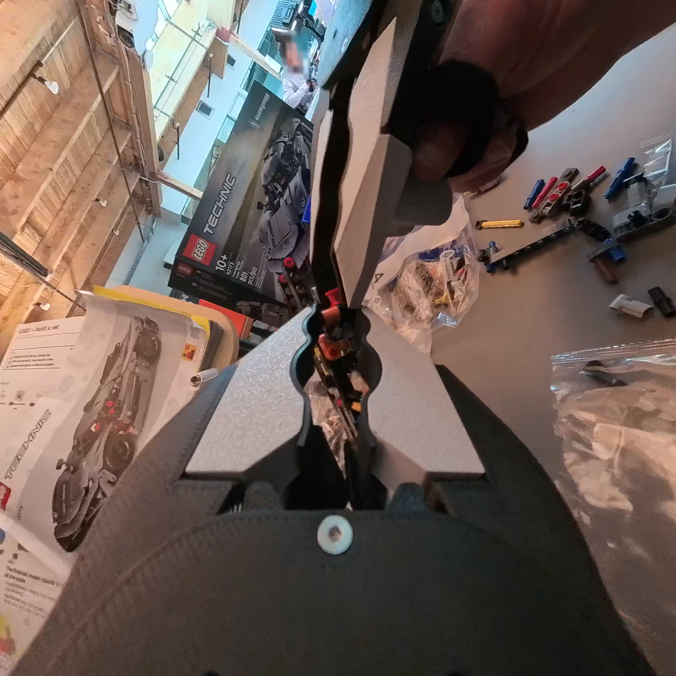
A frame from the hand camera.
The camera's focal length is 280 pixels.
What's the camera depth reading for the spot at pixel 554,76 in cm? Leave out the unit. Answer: 12.8
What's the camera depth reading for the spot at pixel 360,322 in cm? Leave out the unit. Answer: 12.7
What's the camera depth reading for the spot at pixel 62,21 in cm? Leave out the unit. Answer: 319.5
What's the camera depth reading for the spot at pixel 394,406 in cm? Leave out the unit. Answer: 7.9
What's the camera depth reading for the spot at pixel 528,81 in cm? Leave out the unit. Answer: 12.3
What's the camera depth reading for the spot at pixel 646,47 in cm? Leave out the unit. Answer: 19.1
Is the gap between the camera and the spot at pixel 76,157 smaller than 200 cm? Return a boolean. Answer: false
